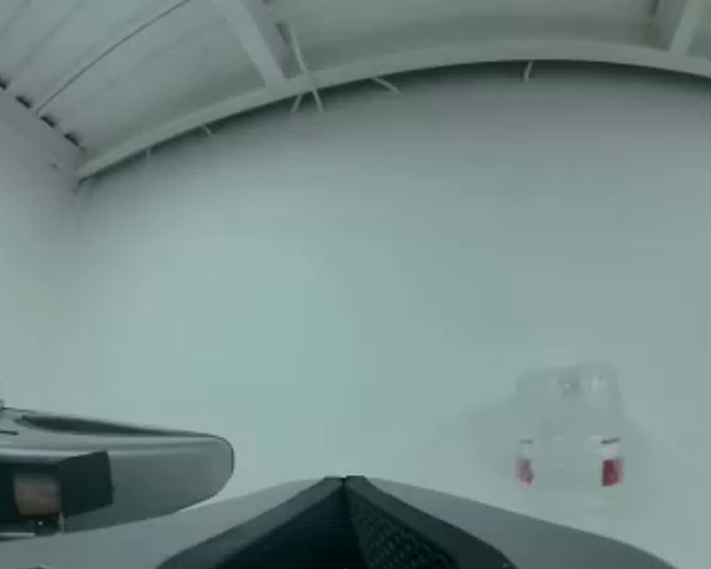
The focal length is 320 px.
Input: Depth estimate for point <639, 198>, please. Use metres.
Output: About 0.977 m.
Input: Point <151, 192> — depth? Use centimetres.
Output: About 185.4 cm.
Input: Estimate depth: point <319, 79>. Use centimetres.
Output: About 145.3 cm.
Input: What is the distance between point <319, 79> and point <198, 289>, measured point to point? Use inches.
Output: About 45.7 in.
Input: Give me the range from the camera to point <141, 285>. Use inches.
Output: About 60.8 in.
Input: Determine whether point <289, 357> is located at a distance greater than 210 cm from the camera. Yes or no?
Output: No.
